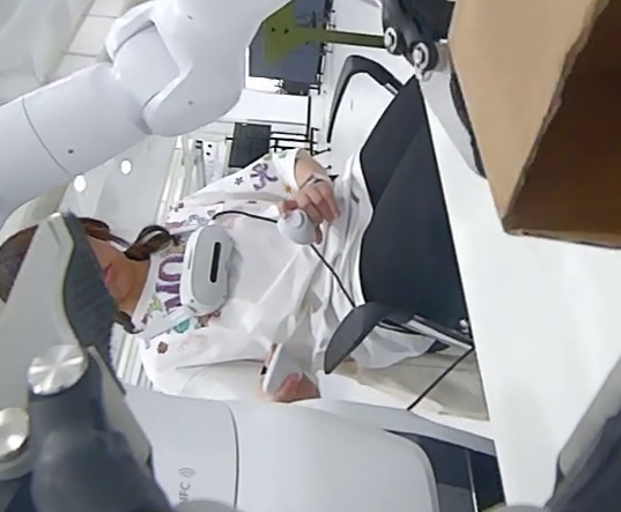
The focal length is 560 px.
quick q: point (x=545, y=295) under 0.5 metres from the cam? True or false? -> true
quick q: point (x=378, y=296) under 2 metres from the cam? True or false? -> true
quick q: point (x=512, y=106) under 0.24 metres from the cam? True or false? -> true
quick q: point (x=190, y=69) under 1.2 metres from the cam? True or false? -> true
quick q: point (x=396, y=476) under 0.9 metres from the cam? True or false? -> true
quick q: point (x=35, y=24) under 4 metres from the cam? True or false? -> false
